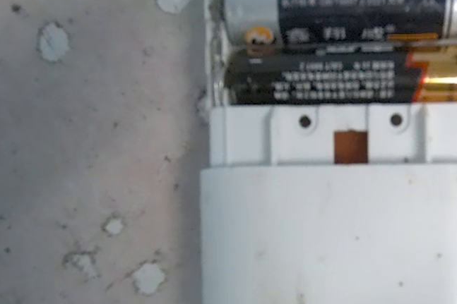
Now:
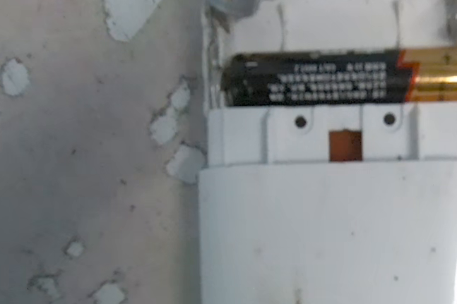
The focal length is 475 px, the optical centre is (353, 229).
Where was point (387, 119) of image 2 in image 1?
moved
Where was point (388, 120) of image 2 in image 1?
moved
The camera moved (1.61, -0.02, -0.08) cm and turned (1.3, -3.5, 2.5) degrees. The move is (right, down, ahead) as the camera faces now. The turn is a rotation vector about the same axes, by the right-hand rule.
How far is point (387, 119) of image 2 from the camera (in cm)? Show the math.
Match in image 1: it moved, so can't triangulate
Depth ≈ 8.6 cm
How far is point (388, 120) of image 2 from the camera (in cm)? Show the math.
Match in image 1: it moved, so can't triangulate
Depth ≈ 8.6 cm
